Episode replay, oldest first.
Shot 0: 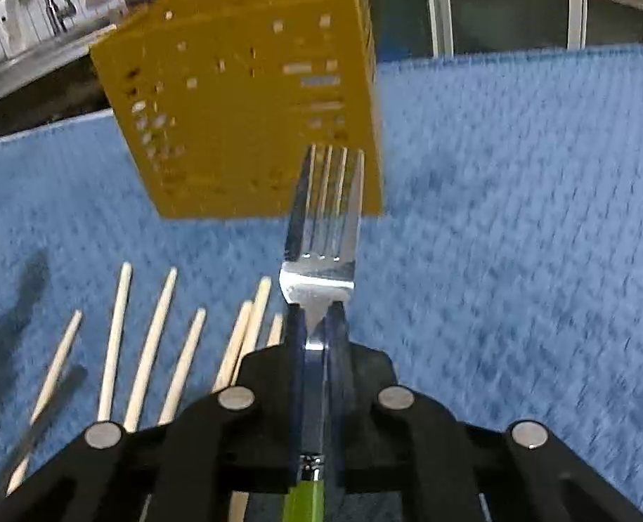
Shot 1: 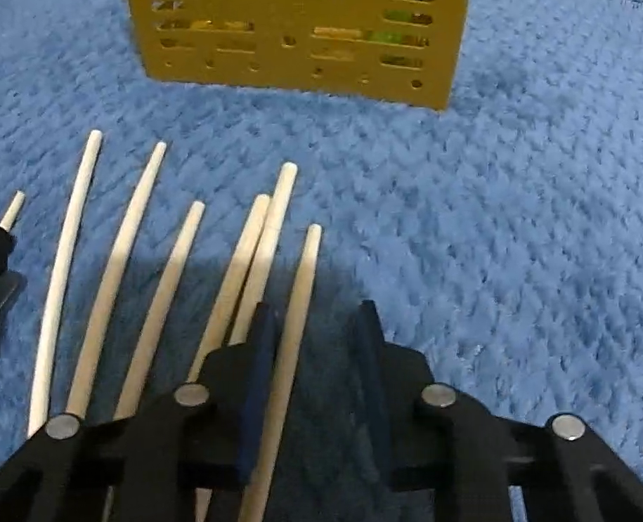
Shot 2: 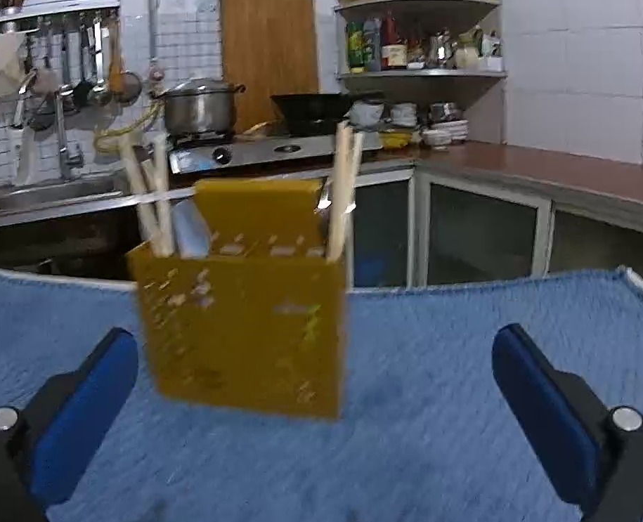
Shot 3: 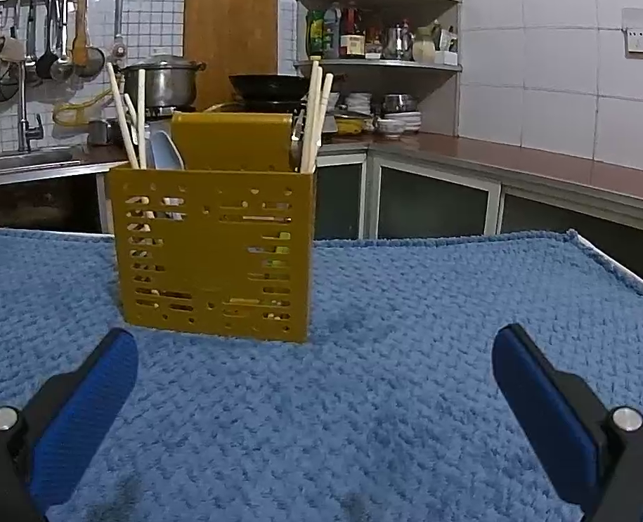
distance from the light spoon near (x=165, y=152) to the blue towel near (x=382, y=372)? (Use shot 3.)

roughly 250 millimetres

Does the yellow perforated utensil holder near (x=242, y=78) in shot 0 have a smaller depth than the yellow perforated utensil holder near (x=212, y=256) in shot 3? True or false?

true

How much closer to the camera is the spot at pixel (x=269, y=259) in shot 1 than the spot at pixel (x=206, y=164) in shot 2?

1027 millimetres

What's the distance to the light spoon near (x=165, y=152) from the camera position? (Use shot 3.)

roughly 345 millimetres

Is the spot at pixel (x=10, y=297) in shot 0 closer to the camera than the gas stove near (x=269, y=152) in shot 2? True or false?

true

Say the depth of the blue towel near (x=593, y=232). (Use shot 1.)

roughly 147 millimetres

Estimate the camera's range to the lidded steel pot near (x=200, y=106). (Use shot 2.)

roughly 1221 millimetres

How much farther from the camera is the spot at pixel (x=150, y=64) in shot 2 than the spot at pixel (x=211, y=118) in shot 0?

1201 millimetres

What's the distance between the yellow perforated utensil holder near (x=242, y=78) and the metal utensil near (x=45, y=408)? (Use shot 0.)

roughly 203 millimetres

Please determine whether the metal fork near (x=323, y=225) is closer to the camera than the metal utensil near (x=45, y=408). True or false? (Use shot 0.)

true

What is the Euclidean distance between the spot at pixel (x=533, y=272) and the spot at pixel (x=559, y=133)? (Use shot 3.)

roughly 1265 millimetres

